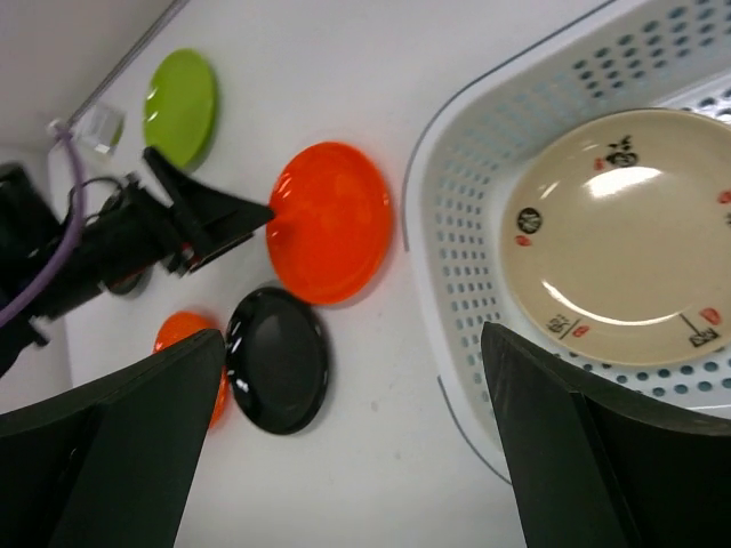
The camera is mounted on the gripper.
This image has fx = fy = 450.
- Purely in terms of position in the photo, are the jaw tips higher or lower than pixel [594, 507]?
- higher
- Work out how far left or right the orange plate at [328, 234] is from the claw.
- 3.1 centimeters to the left
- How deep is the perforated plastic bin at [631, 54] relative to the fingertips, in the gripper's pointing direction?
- 16.7 centimeters
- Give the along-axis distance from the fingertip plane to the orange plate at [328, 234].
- 22.7 centimeters
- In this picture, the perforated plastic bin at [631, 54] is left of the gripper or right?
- right
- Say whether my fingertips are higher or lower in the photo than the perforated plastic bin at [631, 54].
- lower
